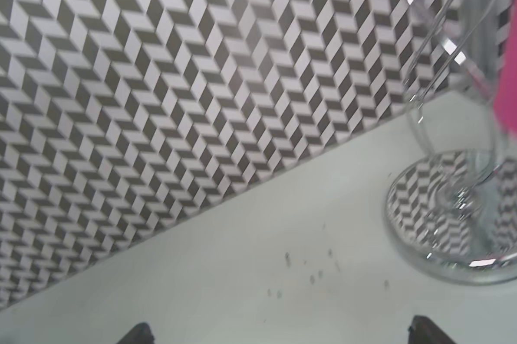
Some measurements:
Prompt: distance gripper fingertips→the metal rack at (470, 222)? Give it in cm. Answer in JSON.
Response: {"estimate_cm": 27.3}

